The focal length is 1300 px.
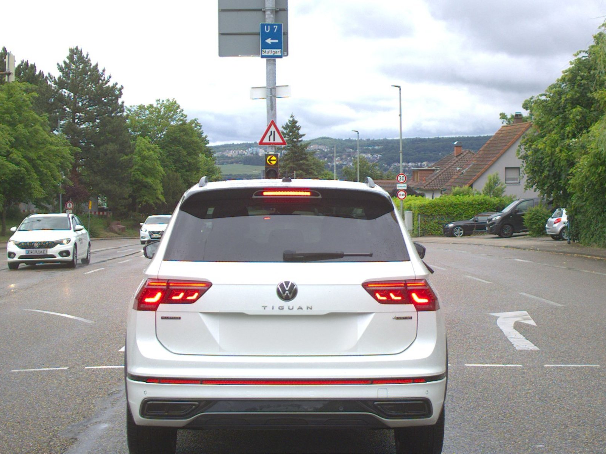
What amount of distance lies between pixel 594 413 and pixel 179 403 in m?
3.96

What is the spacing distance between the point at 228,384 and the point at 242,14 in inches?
1223

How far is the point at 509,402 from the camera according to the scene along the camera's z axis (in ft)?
32.7

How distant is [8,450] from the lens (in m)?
8.09

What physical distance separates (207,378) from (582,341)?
882cm

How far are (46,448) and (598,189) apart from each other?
3730 centimetres

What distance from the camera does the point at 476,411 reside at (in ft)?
31.3

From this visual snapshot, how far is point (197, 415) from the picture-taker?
6.73 metres

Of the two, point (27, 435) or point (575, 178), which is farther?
point (575, 178)

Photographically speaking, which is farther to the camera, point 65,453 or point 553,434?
point 553,434

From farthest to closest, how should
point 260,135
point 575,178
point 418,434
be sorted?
1. point 575,178
2. point 260,135
3. point 418,434

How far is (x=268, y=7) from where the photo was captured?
1456 inches

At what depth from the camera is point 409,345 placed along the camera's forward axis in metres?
6.77

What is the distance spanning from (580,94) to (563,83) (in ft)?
5.67

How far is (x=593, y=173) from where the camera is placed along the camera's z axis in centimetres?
4345

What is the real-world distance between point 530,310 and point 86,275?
44.4ft

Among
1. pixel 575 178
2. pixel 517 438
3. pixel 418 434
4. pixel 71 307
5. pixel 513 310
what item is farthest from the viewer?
pixel 575 178

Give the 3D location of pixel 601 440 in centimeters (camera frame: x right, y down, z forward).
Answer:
(193, 138, 840)

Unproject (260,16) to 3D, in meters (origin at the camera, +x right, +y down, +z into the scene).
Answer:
(-1.20, -5.97, 36.98)

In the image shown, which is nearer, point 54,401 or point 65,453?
point 65,453

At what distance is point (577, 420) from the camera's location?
9.29m

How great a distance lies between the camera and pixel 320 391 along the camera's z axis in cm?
663

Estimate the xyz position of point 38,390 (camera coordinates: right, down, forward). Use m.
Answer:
(-2.18, 1.34, 10.72)
